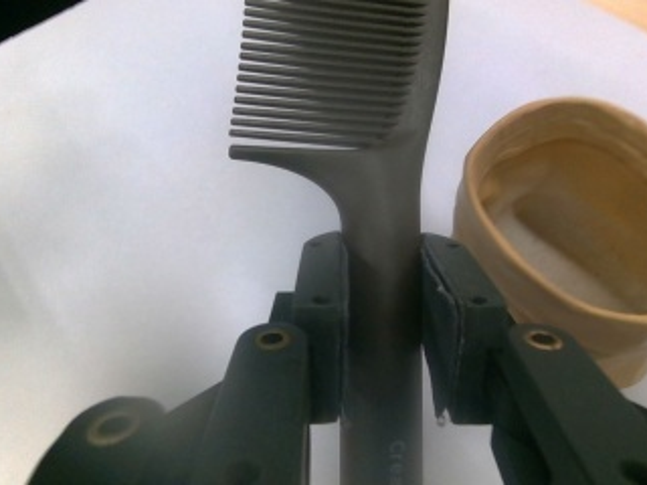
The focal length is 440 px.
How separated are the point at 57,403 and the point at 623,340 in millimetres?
219

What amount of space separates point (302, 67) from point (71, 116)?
255 millimetres

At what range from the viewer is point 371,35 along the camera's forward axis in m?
0.09

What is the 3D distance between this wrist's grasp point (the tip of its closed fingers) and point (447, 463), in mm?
97

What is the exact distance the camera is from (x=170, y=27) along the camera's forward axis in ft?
1.02

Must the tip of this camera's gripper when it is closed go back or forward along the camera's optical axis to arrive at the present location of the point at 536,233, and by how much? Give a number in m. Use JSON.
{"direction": "forward", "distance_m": 0.077}

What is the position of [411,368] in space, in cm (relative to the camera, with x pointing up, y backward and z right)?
(-2.5, -8.5, 1.7)

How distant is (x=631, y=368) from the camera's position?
125mm

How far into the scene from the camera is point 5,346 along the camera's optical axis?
0.22 meters

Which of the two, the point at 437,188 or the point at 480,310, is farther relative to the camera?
the point at 437,188

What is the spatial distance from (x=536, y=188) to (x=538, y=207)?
0.01 m

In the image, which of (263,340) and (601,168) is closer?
(263,340)

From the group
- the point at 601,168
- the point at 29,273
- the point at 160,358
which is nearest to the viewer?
the point at 601,168

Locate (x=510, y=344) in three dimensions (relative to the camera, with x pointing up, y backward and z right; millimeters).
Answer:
(-16, -66, 29)

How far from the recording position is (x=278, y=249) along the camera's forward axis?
0.707 feet

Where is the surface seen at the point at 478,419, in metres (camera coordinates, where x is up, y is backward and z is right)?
(-0.030, -0.074, 0.026)

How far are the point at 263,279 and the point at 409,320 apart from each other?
0.13 metres

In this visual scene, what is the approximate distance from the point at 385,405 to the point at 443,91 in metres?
0.21

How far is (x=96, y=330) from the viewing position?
0.696 ft

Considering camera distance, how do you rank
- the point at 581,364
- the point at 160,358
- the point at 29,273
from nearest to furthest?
1. the point at 581,364
2. the point at 160,358
3. the point at 29,273

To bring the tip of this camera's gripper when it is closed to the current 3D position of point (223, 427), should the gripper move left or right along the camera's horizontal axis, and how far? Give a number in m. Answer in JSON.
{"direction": "left", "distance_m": 0.025}

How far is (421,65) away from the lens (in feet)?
0.28

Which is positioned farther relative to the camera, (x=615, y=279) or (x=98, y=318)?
(x=98, y=318)

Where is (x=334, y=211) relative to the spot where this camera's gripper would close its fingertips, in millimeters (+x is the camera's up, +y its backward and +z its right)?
(22, -108, -8)

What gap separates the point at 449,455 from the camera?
0.533ft

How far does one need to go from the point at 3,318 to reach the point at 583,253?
10.76 inches

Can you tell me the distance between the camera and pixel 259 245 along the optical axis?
218 mm
